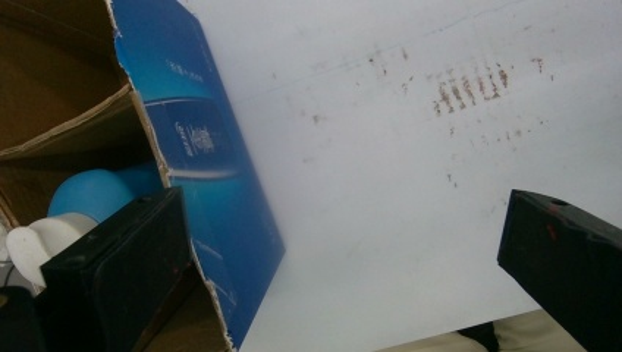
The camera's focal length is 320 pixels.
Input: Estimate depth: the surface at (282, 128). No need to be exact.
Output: About 31 centimetres
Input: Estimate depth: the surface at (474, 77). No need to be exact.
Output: About 29 centimetres
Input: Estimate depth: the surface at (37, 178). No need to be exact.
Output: About 19 centimetres
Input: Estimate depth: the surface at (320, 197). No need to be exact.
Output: About 32 centimetres
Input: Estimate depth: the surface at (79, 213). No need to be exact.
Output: About 14 centimetres
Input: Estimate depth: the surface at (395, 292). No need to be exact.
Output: About 33 centimetres
